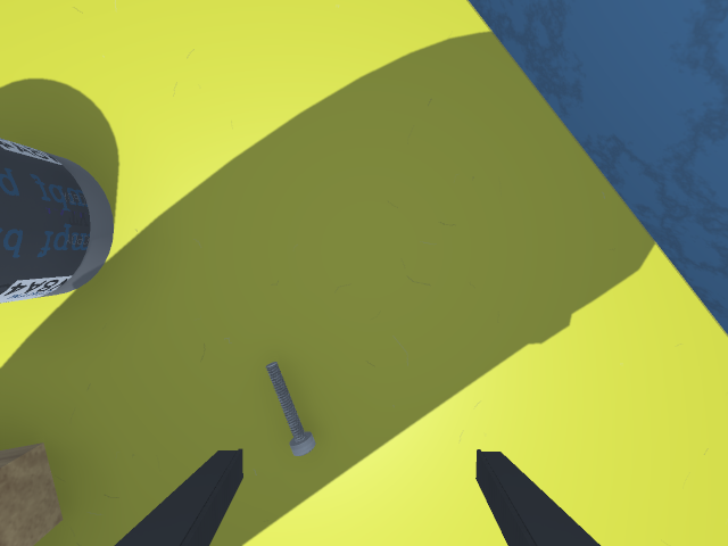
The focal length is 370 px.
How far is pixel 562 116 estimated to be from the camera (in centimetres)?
67.6

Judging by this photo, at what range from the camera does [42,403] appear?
0.18m

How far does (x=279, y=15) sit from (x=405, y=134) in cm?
8.0

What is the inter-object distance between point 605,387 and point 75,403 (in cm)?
26.2

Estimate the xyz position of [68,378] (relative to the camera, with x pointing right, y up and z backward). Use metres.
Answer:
(-0.147, -0.052, -0.182)

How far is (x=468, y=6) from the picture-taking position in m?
0.17

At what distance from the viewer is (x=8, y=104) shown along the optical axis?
0.17 meters

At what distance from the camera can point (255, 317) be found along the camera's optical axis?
0.18 meters

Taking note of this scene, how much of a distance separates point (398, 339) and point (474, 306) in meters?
0.04

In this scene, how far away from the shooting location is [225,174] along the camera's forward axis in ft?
0.57

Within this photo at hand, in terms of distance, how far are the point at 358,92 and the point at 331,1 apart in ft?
0.14

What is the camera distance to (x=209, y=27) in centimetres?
17.1

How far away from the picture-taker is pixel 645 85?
0.50 meters

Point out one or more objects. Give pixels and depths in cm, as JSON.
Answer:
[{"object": "bolt", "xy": [300, 437], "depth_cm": 17.4}]

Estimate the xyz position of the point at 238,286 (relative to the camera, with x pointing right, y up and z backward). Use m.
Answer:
(-0.061, -0.006, -0.178)
